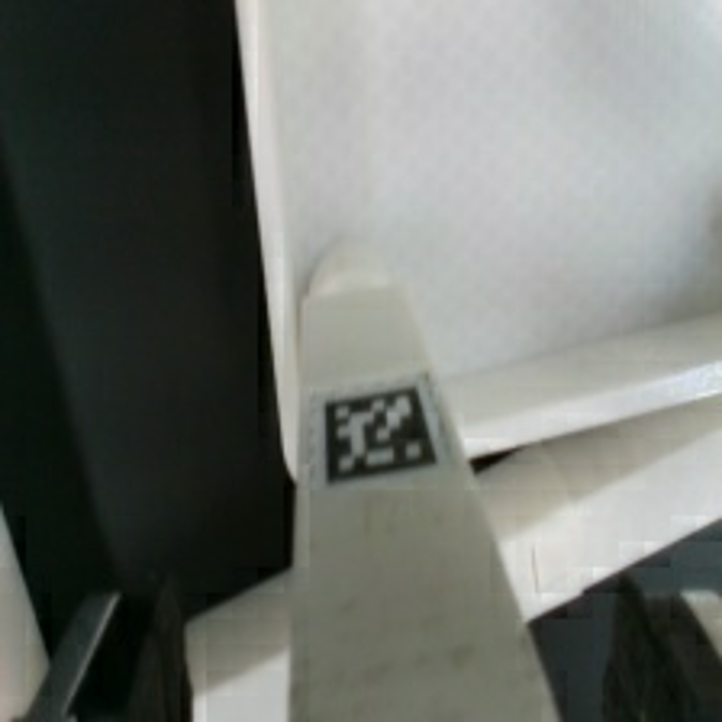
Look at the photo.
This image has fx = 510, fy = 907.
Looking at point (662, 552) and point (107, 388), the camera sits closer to point (107, 388).
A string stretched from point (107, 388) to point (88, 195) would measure 4.0 cm.
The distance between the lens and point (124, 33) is 16.7 cm.
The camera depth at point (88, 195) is 17.5 cm.
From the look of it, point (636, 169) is 18.5 cm from the camera.
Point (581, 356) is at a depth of 19.1 cm.
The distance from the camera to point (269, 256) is 17.1 cm.
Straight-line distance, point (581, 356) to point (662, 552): 7.1 cm.
